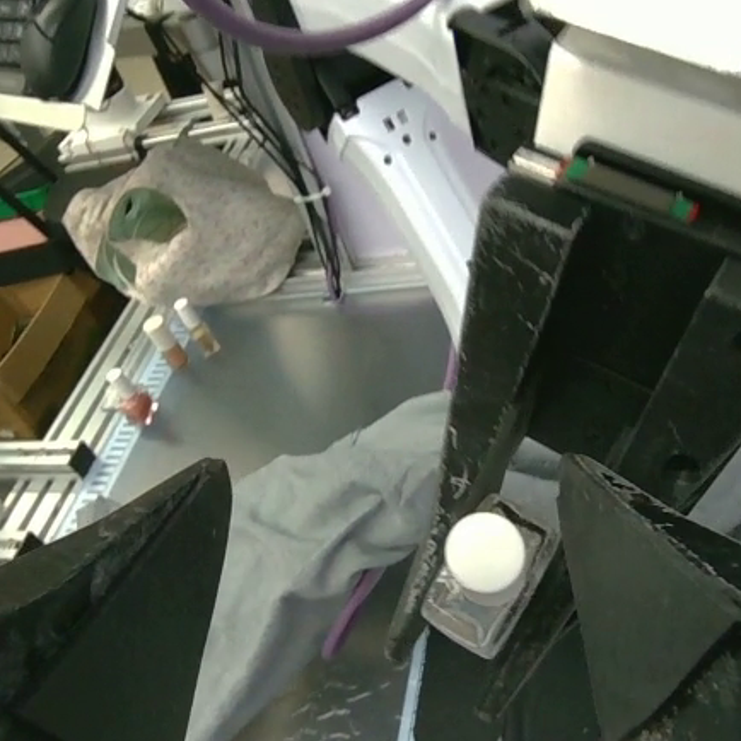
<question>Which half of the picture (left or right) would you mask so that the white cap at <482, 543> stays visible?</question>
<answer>left</answer>
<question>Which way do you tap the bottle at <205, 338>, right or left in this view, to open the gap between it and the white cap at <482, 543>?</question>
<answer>left</answer>
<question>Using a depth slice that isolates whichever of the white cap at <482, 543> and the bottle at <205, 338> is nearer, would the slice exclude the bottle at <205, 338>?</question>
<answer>yes</answer>
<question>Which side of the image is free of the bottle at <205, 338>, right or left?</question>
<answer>right</answer>
